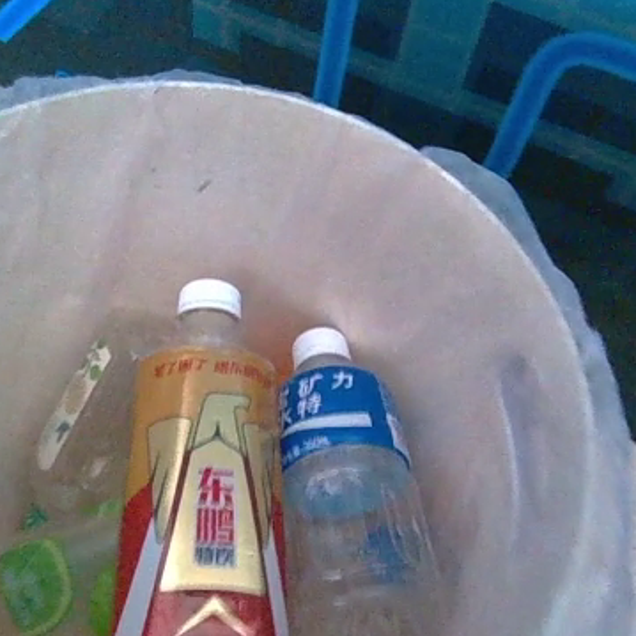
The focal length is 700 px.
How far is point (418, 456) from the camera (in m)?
0.32
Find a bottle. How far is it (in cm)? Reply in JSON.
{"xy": [364, 594], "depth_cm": 25.6}
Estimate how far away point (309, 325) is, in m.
0.38
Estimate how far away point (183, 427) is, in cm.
27.6
